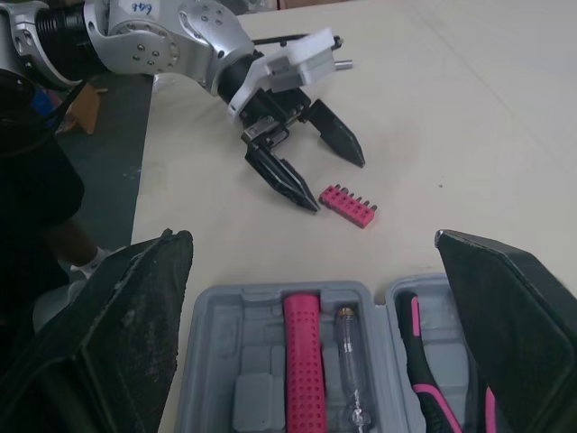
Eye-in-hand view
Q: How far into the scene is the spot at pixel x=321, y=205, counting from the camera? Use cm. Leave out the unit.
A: 32
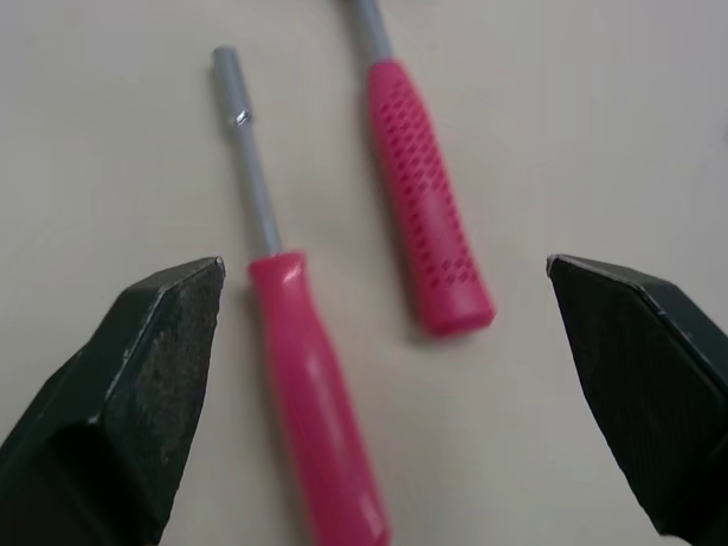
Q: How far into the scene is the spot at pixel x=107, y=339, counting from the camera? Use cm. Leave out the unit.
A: 6
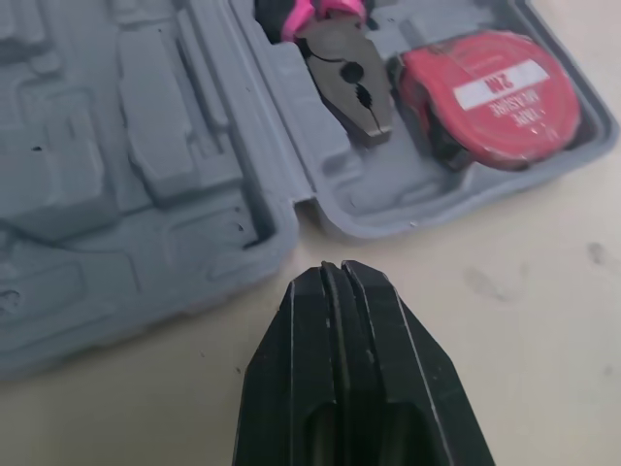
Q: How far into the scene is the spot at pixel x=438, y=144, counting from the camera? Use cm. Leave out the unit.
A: 14
